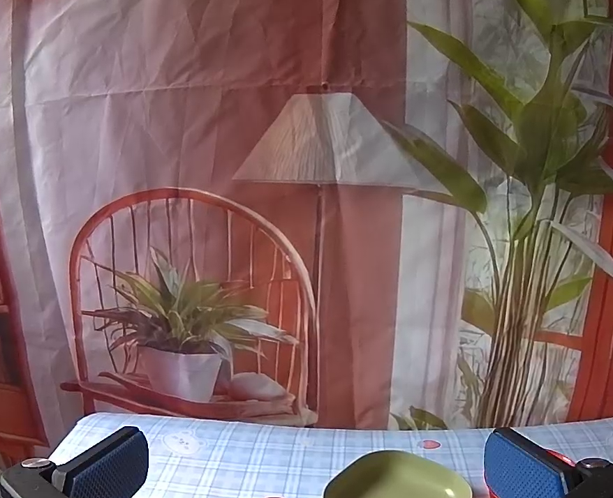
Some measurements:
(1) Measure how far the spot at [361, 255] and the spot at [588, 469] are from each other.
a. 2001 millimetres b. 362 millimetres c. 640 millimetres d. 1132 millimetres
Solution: c
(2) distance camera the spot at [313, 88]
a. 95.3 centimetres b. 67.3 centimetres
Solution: b
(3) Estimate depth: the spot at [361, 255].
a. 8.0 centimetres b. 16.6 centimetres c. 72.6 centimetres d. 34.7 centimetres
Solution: c
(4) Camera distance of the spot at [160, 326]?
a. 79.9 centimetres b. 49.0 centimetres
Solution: a
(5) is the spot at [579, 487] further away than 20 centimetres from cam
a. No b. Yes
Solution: a
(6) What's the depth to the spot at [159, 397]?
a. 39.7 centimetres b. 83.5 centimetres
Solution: b
